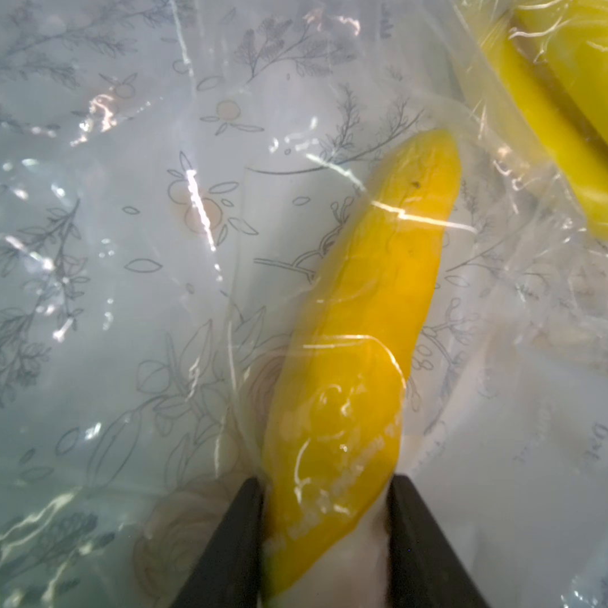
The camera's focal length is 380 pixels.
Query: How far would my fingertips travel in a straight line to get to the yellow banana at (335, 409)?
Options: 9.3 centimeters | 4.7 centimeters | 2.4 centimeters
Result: 2.4 centimeters
